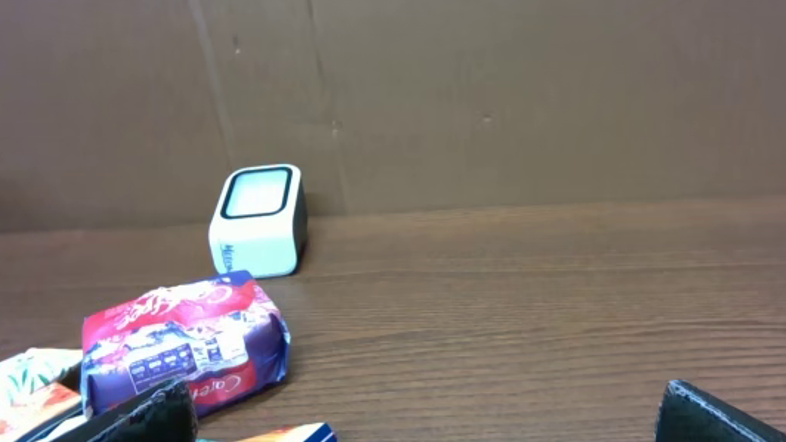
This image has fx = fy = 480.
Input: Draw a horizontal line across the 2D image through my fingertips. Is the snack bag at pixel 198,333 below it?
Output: No.
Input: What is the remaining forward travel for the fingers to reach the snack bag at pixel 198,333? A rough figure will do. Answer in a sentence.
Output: Ignoring sideways offset, the snack bag at pixel 198,333 is ahead of the fingertips along the tool axis by 19 centimeters.
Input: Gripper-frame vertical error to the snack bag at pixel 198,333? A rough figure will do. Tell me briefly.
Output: Move 13 centimeters down.
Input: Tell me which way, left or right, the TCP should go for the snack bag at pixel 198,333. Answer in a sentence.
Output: In this image, the snack bag at pixel 198,333 sits on the gripper's left.
